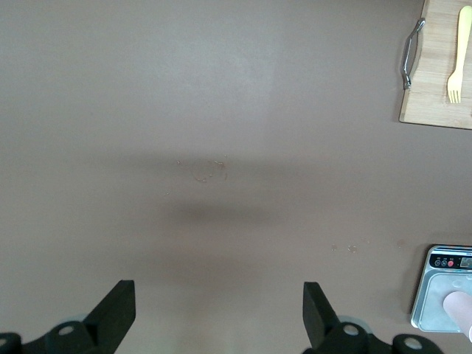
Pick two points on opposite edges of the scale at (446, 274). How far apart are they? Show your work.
Real span ≈ 19.7 cm
Edge pixels: (434, 331), (457, 246)
Span in pixels = √((457 − 434)² + (331 − 246)²) = 88 px
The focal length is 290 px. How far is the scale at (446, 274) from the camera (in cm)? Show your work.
Distance = focal length × real span / span in pixels = 290 × 19.7 / 88 = 64.9 cm
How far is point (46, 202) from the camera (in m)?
0.544
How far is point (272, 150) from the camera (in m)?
0.544
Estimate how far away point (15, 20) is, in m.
0.468
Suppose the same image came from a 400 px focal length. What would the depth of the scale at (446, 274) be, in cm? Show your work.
Distance = focal length × real span / span in pixels = 400 × 19.7 / 88 = 89.5 cm
